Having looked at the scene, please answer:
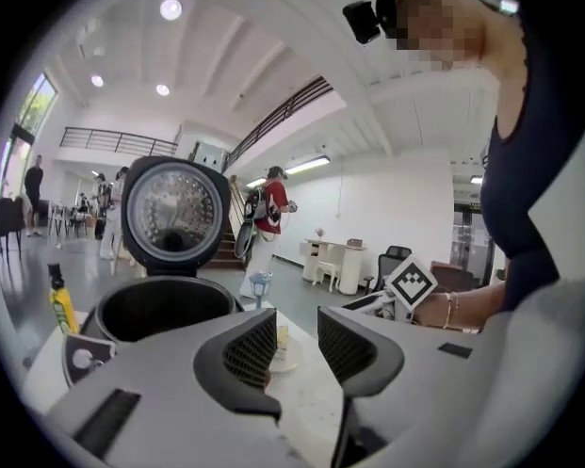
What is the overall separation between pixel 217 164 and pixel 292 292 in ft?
19.290

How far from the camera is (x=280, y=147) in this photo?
239.7 cm

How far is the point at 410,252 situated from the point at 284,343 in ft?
6.126

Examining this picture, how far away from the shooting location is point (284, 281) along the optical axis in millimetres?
2368

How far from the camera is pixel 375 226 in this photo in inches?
83.74

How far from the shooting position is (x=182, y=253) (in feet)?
1.008

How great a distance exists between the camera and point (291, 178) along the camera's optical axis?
3862mm

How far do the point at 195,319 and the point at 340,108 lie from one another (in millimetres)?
2135

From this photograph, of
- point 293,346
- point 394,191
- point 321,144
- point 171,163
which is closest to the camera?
point 171,163

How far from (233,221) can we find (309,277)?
233.0 cm

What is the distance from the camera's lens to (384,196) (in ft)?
6.695

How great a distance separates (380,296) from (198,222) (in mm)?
447

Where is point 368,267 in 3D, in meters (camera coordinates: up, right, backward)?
(-0.562, 1.261, -2.134)

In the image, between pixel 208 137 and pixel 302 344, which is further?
pixel 208 137

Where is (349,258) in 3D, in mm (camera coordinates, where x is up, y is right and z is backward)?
(-378, 871, -2074)

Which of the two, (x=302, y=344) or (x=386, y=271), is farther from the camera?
(x=386, y=271)

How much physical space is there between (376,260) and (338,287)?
75.6 centimetres

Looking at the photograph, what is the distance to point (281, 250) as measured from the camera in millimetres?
3929

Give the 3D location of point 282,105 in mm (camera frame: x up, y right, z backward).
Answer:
(2936, -256, -2605)

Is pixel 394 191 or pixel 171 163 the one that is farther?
pixel 394 191

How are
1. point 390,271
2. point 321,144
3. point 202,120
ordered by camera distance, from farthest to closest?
point 202,120 → point 321,144 → point 390,271

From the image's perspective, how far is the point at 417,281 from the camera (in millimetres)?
169

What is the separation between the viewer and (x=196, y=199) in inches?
12.22
